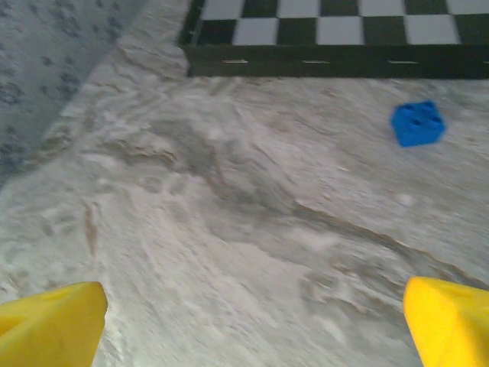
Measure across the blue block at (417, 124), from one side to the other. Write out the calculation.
Physical size ≈ 3.6 cm
Edges: (414, 103), (421, 144)
Size in the image = √((421 − 414)² + (144 − 103)²) = 42 px
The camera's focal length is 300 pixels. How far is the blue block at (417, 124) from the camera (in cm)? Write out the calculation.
Distance from the camera = focal length × physical size / size in the image = 300 × 3.6 / 42 = 25.7 cm
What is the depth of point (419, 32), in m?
0.267
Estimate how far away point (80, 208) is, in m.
0.272
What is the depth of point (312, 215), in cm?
24.2
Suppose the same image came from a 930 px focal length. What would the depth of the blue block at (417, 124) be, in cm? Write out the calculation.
Distance from the camera = focal length × physical size / size in the image = 930 × 3.6 / 42 = 79.7 cm
